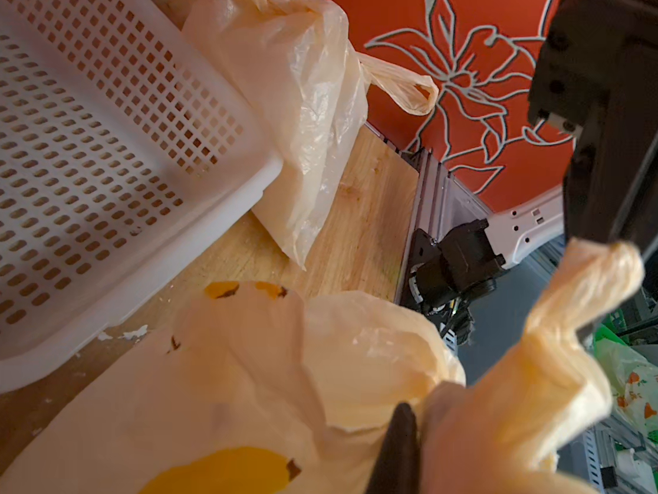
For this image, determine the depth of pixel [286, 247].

About 44.4 cm

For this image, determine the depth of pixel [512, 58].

About 60.1 cm

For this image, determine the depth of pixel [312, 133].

About 37.5 cm

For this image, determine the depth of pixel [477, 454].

About 7.4 cm

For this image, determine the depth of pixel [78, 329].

About 25.8 cm

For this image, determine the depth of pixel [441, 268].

About 53.9 cm

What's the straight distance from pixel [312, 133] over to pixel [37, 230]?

About 21.7 cm

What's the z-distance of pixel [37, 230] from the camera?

About 36.3 cm

